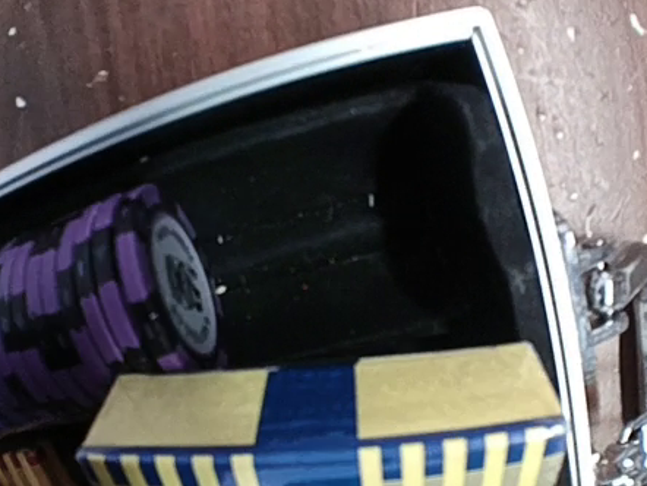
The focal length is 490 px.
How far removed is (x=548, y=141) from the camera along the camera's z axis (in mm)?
107

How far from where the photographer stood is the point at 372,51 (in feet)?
0.243

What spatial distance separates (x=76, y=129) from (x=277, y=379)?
0.088m

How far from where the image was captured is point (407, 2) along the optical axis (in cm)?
10.6

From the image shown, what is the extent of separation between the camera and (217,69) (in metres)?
0.109

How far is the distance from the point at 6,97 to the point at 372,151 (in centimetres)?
9.9

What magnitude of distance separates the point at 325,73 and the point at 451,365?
0.049 meters

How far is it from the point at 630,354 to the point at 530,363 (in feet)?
0.243

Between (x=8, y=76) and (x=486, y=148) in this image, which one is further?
(x=8, y=76)

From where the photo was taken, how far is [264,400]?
0.060 meters

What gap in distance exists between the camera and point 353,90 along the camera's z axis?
0.086 m

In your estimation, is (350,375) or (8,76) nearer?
(350,375)

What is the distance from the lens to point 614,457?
0.089 metres

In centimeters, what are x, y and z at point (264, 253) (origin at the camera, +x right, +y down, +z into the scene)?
(-1.3, 0.2, 10.7)

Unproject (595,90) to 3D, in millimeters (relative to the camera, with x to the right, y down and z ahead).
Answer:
(66, -39, 105)

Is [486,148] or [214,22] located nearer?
[486,148]

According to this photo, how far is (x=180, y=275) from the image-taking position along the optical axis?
0.089 meters

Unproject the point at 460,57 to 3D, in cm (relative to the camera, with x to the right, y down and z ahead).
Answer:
(2.3, -3.2, 7.9)

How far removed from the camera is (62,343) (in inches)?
2.84

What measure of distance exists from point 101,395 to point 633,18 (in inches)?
5.82

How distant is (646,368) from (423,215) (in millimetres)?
73
